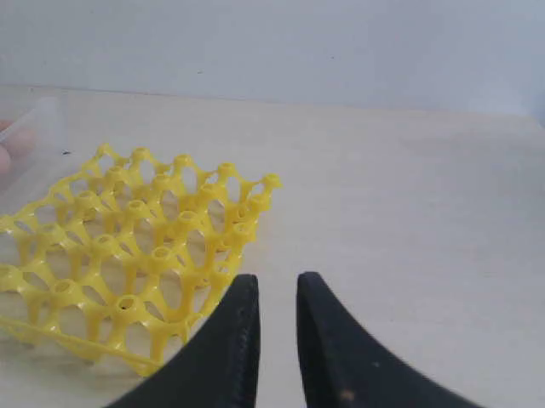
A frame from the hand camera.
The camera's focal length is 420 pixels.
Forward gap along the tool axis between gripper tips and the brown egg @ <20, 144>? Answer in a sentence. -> It's 34.2 centimeters.
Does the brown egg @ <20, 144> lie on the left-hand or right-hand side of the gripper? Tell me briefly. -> Left, that's it.
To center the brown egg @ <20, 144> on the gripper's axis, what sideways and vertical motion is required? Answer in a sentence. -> Shift 26.5 centimeters left and 4.0 centimeters down.
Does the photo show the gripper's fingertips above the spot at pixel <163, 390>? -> Yes.
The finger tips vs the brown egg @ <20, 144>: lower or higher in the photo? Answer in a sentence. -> The finger tips are lower in the photo.
